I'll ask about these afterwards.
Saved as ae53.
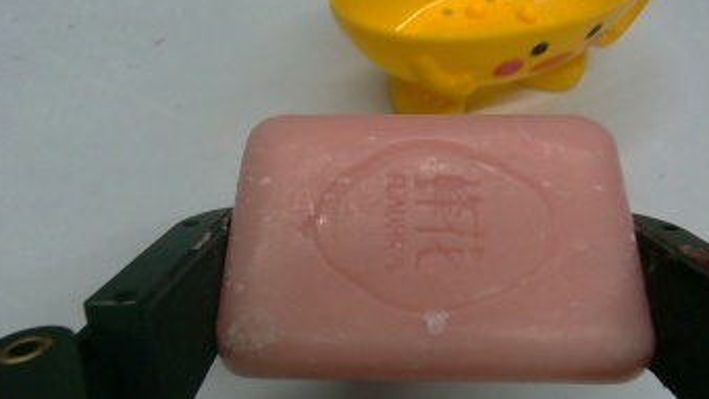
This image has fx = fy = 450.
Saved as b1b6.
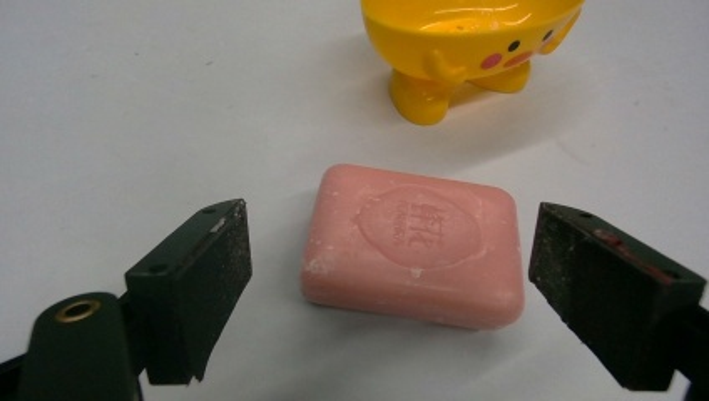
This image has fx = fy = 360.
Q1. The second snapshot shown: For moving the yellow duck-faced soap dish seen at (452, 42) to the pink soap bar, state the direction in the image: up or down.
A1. Down

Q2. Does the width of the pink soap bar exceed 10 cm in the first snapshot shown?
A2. No

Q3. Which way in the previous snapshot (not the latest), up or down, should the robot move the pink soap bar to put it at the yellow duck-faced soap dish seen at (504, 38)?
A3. Up

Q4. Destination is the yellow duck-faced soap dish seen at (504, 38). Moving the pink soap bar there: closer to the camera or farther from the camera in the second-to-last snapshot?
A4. Farther

